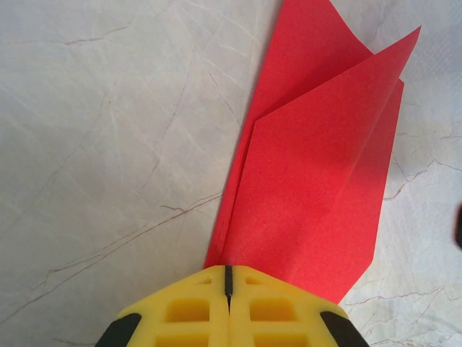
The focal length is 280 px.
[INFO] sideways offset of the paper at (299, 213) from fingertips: 2.8 cm to the right
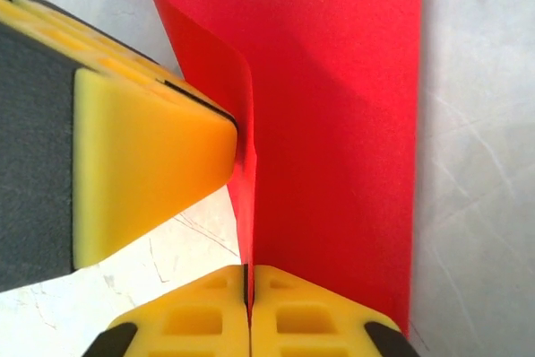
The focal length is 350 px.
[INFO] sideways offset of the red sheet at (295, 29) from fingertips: 1.2 cm to the right
